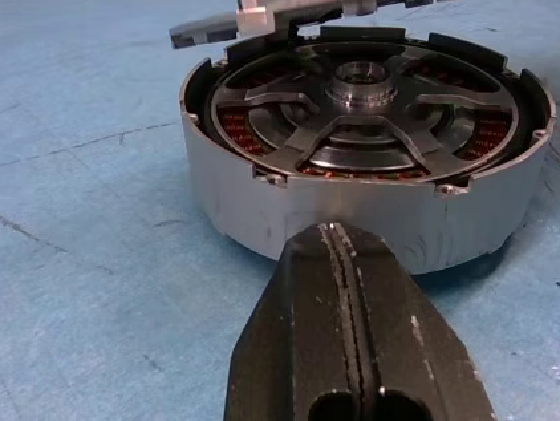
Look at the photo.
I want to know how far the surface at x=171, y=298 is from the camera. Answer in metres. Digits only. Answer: 0.124
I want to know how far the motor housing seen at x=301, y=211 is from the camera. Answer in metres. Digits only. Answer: 0.107
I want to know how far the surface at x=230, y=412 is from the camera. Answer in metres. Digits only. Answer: 0.062
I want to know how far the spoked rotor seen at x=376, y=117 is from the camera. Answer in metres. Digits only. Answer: 0.125
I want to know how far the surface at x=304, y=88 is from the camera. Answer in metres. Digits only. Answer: 0.138
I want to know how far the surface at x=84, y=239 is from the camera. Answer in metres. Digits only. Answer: 0.141
